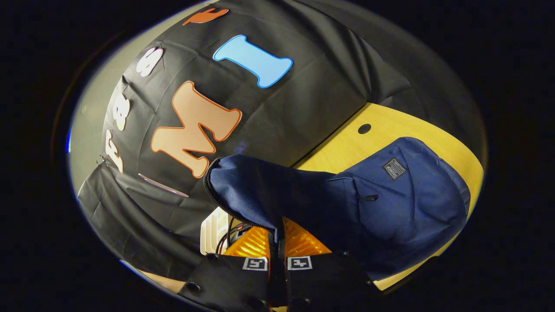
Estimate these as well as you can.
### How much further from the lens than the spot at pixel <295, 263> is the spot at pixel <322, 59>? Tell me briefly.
It's 32.6 centimeters deeper.

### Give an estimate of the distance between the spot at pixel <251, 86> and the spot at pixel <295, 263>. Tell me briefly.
About 55.4 centimeters, straight-line.

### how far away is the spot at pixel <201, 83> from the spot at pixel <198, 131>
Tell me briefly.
23.2 centimeters or so.

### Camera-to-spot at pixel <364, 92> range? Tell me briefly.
Depth: 46.8 centimeters.

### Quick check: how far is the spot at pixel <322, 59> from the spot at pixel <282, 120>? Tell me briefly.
Around 34.2 centimeters.

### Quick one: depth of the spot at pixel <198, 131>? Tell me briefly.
The spot at pixel <198, 131> sits about 49.9 centimeters away.

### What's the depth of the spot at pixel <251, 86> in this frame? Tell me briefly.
I'd say 44.6 centimeters.

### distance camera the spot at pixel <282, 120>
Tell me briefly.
Estimated at 51.1 centimeters.

